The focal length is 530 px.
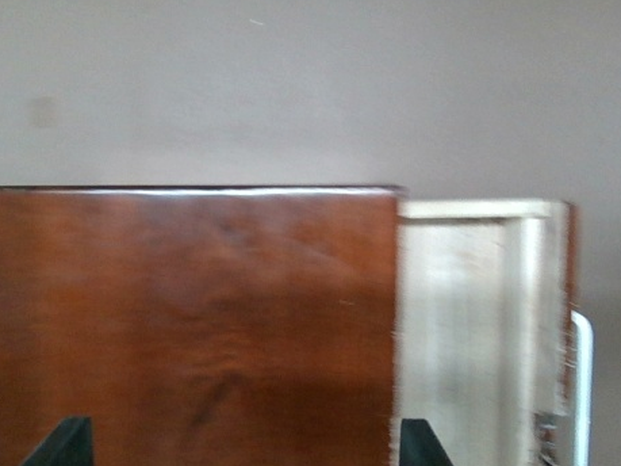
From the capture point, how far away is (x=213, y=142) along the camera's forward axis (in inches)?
20.09

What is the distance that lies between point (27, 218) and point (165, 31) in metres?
0.27

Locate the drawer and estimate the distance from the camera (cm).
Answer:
(478, 328), 41.0 cm

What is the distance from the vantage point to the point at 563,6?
1.673 ft

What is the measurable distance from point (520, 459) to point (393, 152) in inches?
11.20

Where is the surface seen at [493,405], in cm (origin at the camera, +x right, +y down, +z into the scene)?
(14.2, 13.5, 41.5)

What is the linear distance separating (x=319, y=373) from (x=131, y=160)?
0.31 meters

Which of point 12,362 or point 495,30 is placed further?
point 495,30

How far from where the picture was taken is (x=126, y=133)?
507 millimetres

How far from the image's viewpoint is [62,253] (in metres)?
0.31

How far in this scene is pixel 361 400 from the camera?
32.0cm

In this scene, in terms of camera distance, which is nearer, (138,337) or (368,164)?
(138,337)

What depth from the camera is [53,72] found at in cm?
50.0

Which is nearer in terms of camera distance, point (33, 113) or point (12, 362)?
point (12, 362)

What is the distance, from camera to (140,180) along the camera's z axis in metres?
0.51

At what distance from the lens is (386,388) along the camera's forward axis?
319 millimetres

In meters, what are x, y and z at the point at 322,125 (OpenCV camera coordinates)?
(0.011, -0.104, 0.512)
